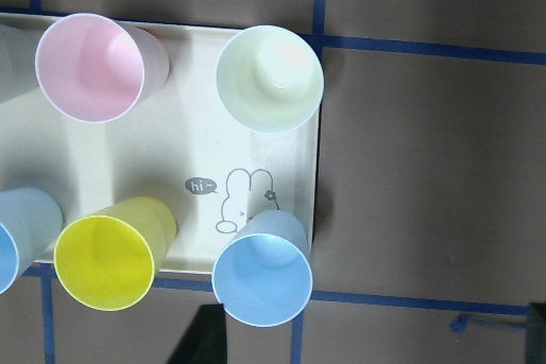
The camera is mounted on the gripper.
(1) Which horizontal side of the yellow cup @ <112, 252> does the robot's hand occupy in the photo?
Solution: right
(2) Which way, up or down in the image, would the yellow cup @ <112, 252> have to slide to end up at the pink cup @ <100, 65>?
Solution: up
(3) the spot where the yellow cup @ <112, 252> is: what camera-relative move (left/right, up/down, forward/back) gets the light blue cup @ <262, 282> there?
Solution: left: 0.130m, up: 0.028m, back: 0.005m
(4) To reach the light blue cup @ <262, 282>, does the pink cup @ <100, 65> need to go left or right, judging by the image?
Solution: right
